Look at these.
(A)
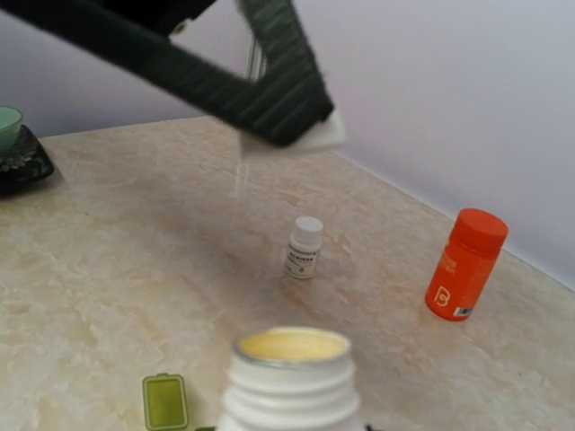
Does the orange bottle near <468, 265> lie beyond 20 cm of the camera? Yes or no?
yes

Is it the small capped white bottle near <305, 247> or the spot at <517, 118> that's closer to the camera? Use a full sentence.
The nearer to the camera, of the small capped white bottle near <305, 247> and the spot at <517, 118>, is the small capped white bottle near <305, 247>.

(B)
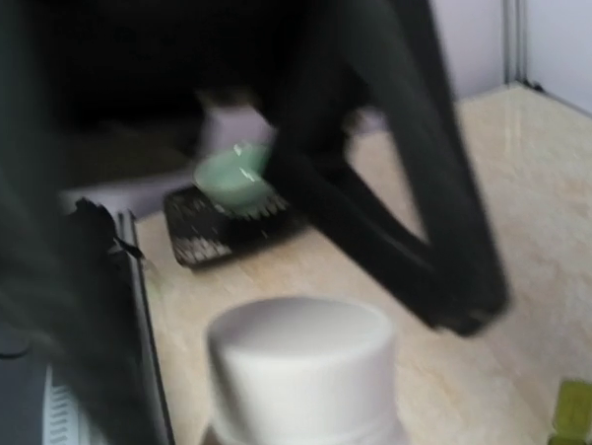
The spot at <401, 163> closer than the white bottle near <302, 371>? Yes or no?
no

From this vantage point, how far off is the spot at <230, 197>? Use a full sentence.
The distance between the lens and the spot at <230, 197> is 63.4 cm.

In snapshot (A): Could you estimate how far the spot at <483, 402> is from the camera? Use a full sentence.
Relative to the camera, the spot at <483, 402> sits at a depth of 36.1 cm.

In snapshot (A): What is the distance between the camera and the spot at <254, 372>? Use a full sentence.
The distance between the camera and the spot at <254, 372> comes out to 7.4 cm.

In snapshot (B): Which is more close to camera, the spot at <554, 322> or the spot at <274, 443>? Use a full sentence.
Between the spot at <554, 322> and the spot at <274, 443>, the one that comes first in depth is the spot at <274, 443>.

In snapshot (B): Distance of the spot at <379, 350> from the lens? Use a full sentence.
The z-distance from the camera to the spot at <379, 350> is 6.9 cm.

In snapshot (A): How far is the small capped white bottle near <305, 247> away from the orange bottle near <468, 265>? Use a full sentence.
Taking depth into account, the small capped white bottle near <305, 247> and the orange bottle near <468, 265> are 16.0 cm apart.

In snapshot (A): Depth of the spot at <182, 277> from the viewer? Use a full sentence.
Judging by eye, the spot at <182, 277> is 44.6 cm from the camera.

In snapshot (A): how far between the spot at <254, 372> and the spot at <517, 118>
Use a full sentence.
The distance from the spot at <254, 372> to the spot at <517, 118> is 62.7 cm.

